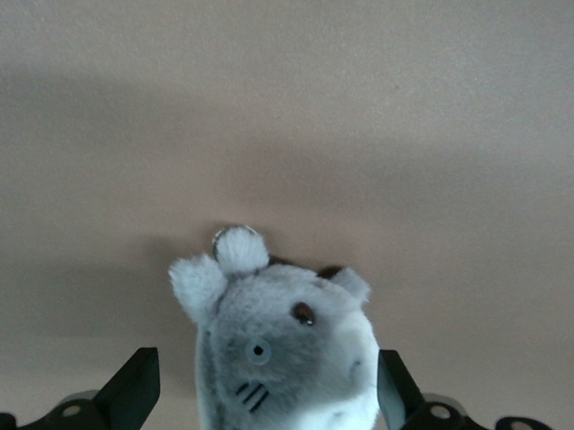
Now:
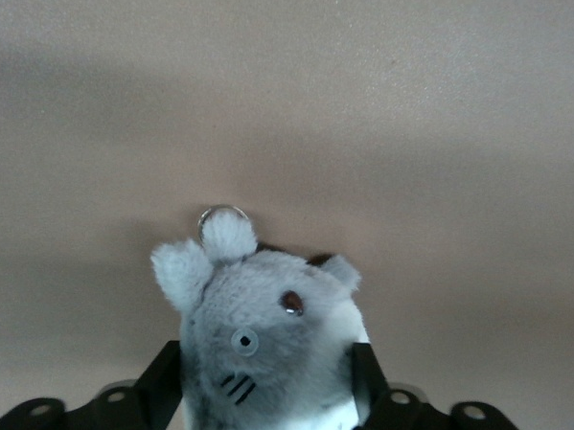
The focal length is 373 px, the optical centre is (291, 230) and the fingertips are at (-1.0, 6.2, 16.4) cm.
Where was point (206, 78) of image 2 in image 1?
[219, 106]
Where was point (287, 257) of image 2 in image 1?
[298, 270]
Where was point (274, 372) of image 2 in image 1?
[286, 380]
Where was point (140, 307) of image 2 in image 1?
[157, 318]
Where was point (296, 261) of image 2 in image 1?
[306, 274]
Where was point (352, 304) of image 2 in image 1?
[362, 314]
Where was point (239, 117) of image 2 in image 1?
[250, 141]
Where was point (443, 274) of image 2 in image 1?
[449, 286]
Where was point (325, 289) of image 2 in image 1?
[335, 300]
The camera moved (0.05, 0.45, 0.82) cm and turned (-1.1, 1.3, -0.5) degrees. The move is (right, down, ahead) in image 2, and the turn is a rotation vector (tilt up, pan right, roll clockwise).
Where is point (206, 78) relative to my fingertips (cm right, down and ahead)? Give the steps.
Match in image 1: (219, 106)
Lens distortion: small
Without the rotation = (219, 106) rotated by (1.1, -1.3, 0.5) degrees = (211, 97)
Disparity in y = 97 - 78 = 19 px
Pixels from centre = 97 - 230 = -133 px
Depth = (focal length * move down - pixels from centre * move ahead) / disparity = (373 * 0.45 - (-133) * 0.82) / 19 = (167.85 - (-109.06)) / 19 = 276.91 / 19 = 14.6 cm
Right of the camera = (x - centre x) * depth / focal length = (206 - 291) * 14.6 / 373 = -3.3 cm
Down from the camera = (y - centre y) * depth / focal length = (78 - 230) * 14.6 / 373 = -5.9 cm
From the fingertips = (right, down, depth) - fingertips = (-3.3, -5.9, 14.6) - (-1.0, 6.2, 16.4) = (-2.3, -12.1, -1.8) cm
Between the fingers? no
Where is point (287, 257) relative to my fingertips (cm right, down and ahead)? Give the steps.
Match in image 1: (298, 270)
Lens distortion: small
Without the rotation = (298, 270) rotated by (1.1, -1.3, 0.5) degrees = (289, 263)
Disparity in y = 263 - 257 = 6 px, too small to triangulate
Depth: about 15.8 cm
Right of the camera = (x - centre x) * depth / focal length = (287 - 291) * 15.8 / 373 = -0.2 cm
Down from the camera = (y - centre y) * depth / focal length = (257 - 230) * 15.8 / 373 = 1.1 cm
From the fingertips = (right, down, depth) - fingertips = (-0.2, 1.1, 15.8) - (-1.0, 6.2, 16.4) = (0.8, -5.1, -0.6) cm
Between the fingers? no
